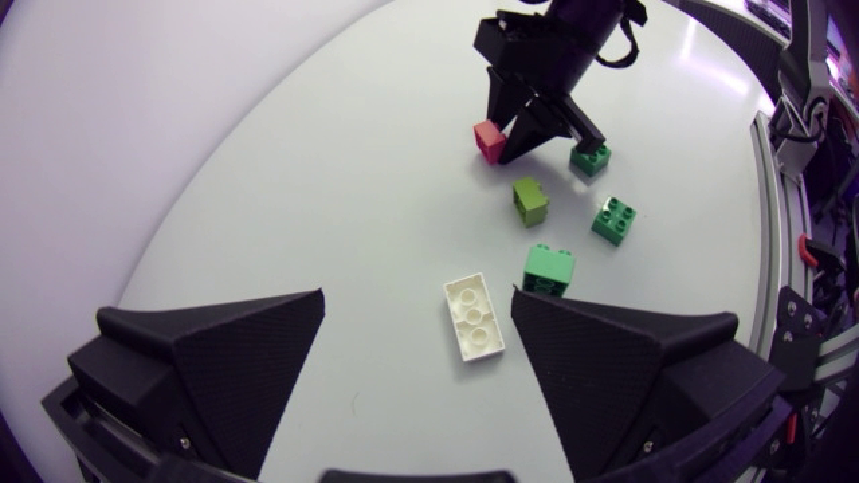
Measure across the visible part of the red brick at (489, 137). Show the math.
Actual size: about 3.9 cm
Edge pixels: (481, 121), (499, 156)
Apparent size = sqrt((499 - 481)^2 + (156 - 121)^2) = 39 px
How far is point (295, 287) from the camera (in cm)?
29.9
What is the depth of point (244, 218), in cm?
38.4
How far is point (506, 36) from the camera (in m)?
0.17
